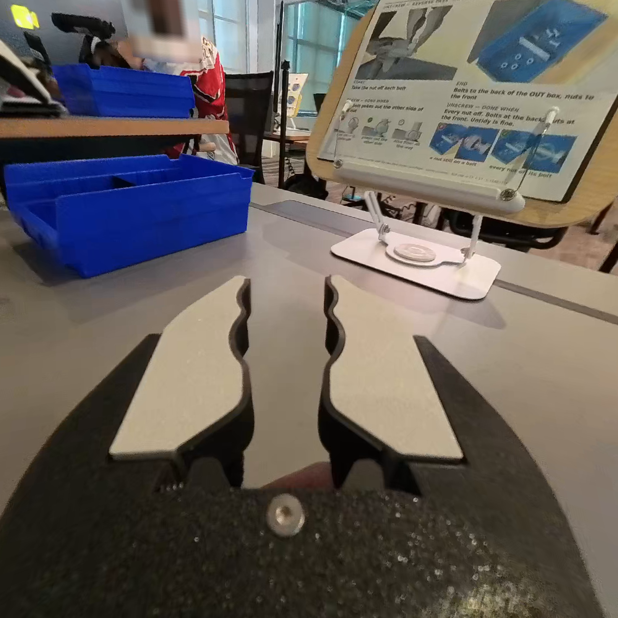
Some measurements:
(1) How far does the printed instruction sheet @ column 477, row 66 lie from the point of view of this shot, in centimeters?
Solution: 34.0 cm
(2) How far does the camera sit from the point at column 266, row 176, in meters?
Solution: 4.562 m
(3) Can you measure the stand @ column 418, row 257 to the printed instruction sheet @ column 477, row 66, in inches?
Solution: 9.0 in
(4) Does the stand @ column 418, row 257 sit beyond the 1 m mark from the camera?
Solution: No
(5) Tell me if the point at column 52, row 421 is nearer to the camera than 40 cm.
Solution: Yes
